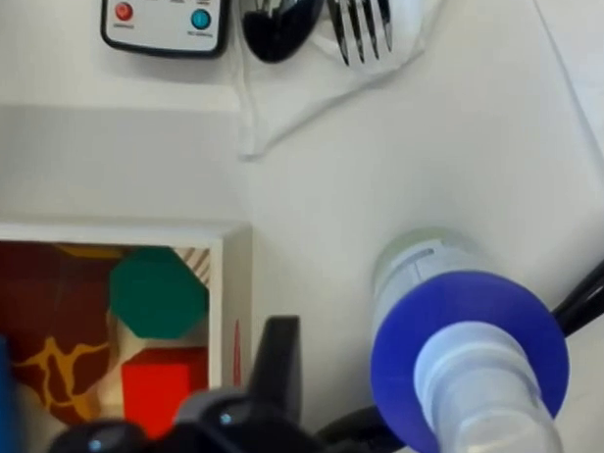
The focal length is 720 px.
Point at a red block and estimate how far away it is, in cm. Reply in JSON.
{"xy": [167, 371], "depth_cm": 29.6}
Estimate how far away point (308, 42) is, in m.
0.302
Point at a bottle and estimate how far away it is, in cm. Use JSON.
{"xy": [467, 359], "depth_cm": 15.8}
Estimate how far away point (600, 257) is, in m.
0.319
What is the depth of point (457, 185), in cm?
31.6
